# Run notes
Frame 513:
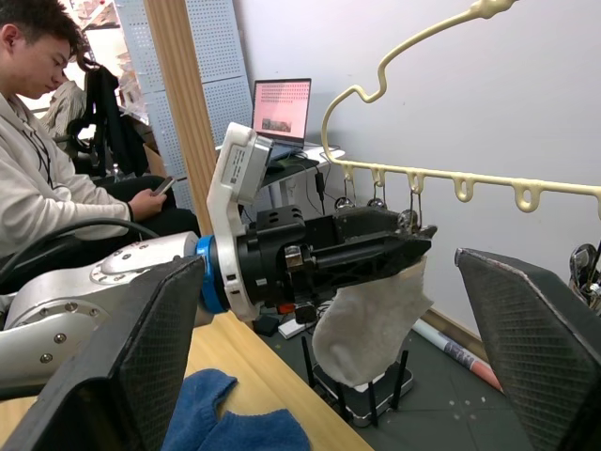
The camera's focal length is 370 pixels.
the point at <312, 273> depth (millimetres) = 208
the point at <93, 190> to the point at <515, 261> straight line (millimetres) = 1201
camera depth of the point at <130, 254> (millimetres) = 224
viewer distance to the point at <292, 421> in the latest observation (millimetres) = 335
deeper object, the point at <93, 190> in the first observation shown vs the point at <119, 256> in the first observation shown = point at <93, 190> in the first observation shown
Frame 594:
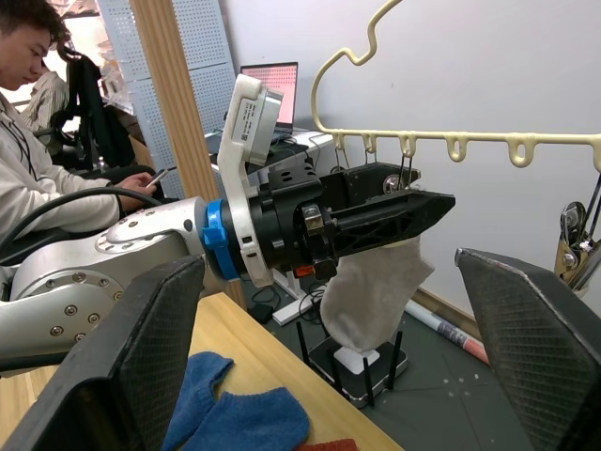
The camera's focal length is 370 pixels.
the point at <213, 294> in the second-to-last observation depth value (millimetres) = 220
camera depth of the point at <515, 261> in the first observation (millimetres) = 85
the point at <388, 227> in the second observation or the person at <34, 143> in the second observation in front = point at <388, 227> in the second observation
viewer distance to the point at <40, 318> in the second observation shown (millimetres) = 176
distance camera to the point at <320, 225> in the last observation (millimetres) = 194
